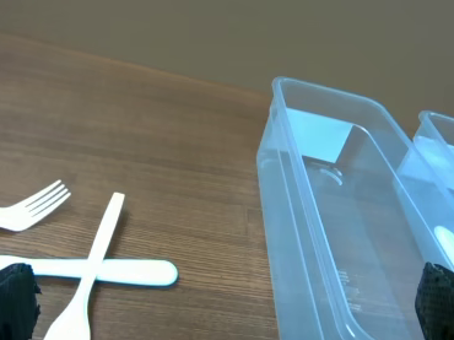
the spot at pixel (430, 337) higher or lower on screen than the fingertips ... lower
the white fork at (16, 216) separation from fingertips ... 0.264 m
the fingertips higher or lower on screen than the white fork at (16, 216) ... lower
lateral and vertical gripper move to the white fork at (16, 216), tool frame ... left 0.162 m, then down 0.112 m
